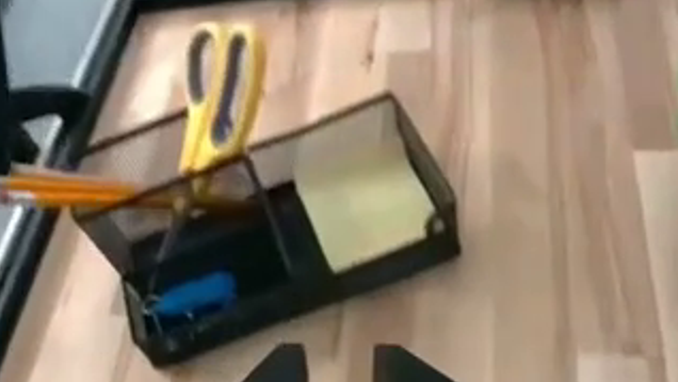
Q1. How far does the camera sit from the spot at (184,135)? I need it in millimeters.
A1. 413 mm.

Q2. Can you estimate how far the spot at (210,65) is from the spot at (165,210)? I need it in millimeters.
A2. 91 mm.

Q3. How far away from the viewer does the spot at (210,65) sit? I need it in millimeters.
A3. 394 mm.

Q4. How much farther into the scene does the spot at (653,18) lie than the spot at (165,210)? I need it in millimeters.
A4. 116 mm.

Q5. Who's closer to the camera, the spot at (13,244) or the spot at (288,39)?
A5. The spot at (13,244).

Q6. For this image, determine the depth of the spot at (418,171). I need it in millimeters.
A6. 456 mm.

